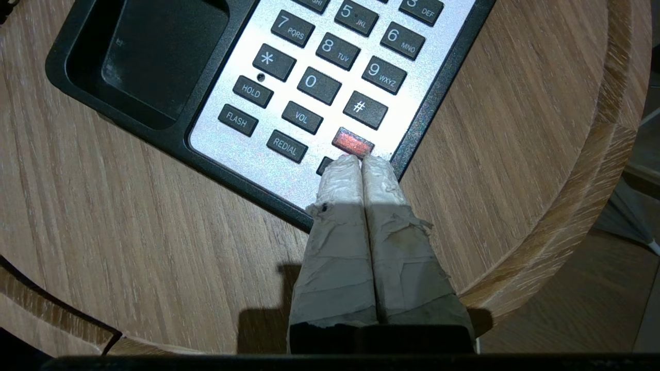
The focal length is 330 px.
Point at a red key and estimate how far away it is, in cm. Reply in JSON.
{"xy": [353, 141], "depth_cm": 12.7}
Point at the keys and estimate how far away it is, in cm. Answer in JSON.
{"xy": [330, 78], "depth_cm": 12.7}
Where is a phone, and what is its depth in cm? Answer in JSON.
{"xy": [154, 78], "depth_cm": 14.0}
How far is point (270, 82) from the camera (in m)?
0.129
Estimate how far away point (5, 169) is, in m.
0.159
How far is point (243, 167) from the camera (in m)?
0.129
